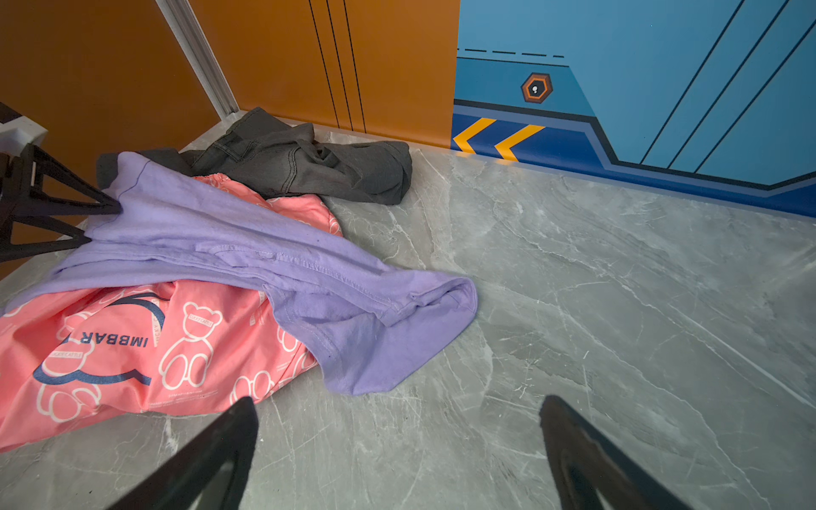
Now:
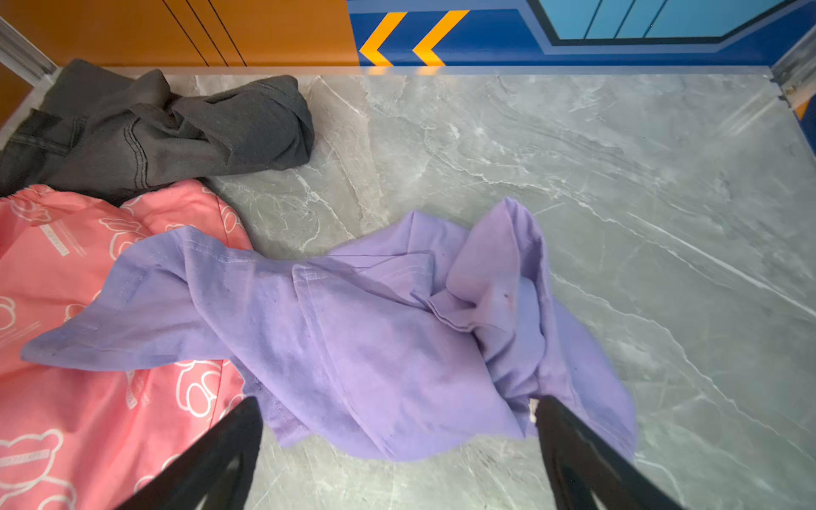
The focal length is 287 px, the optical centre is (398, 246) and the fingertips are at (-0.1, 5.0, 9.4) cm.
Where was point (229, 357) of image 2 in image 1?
[322, 314]
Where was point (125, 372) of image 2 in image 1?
[261, 297]
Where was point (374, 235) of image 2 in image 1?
[440, 266]
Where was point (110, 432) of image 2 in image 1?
[239, 332]
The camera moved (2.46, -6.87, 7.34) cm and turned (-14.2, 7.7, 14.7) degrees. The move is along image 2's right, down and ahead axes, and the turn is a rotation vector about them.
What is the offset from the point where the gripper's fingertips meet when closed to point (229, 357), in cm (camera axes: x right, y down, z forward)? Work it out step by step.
Match in image 1: (322, 314)
Lens distortion: small
With the camera's turn undone = (322, 314) rotated by (14.2, -7.7, -14.7) degrees = (294, 266)
Shift in y = 266 − 357 = -91 px
Pixels from centre = 266 − 246 = 20 px
Depth = (focal length × move down − pixels from centre × move ahead) / shift = (287 × (-6.87) − 20 × 7.34) / (-91) = (-1971.69 − 146.8) / (-91) = -2118.49 / (-91) = 23.3 cm
Right of the camera ≈ -13.8 cm
Down from the camera ≈ 8.5 cm
From the fingertips = (right, down, depth) − fingertips = (-13.8, 8.5, 23.3) − (-0.1, 5.0, 9.4) = (-13.7, 3.5, 13.9) cm
If I closed now, would that point be between the fingertips? no
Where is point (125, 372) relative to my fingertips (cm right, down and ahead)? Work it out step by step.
Match in image 1: (261, 297)
Lens distortion: small
With the camera's turn undone = (261, 297) rotated by (14.2, -7.7, -14.7) degrees = (225, 267)
Shift in y = 267 − 372 = -105 px
Pixels from centre = 267 − 246 = 21 px
Depth = (focal length × move down − pixels from centre × move ahead) / shift = (287 × (-6.87) − 21 × 7.34) / (-105) = (-1971.69 − 154.14) / (-105) = -2125.83 / (-105) = 20.2 cm
Right of the camera ≈ -19.3 cm
Down from the camera ≈ 8.3 cm
From the fingertips = (right, down, depth) − fingertips = (-19.3, 8.3, 20.2) − (-0.1, 5.0, 9.4) = (-19.2, 3.3, 10.8) cm
If I closed now, would that point be between the fingertips? no
